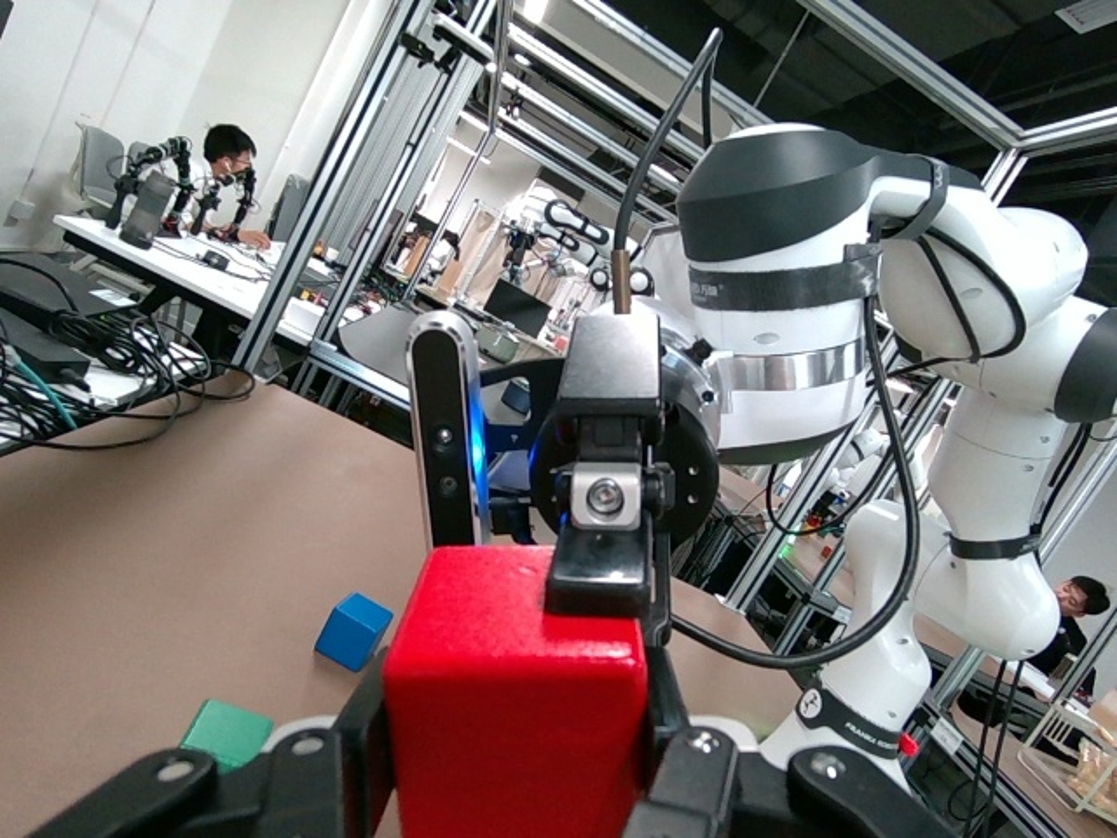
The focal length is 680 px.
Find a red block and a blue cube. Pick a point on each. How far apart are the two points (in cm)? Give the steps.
Red block: at (517, 702), depth ≈ 12.5 cm
Blue cube: at (351, 636), depth ≈ 67.0 cm
Offset across the image ≈ 25.6 cm
Depth offset = 67.0 − 12.5 = 54.5 cm
Distance = √(offset across the image² + depth offset²) = √(25.6² + 54.5²) = 60.2 cm
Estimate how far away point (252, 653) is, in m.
0.626
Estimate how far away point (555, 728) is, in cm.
12.7
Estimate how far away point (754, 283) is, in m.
0.348
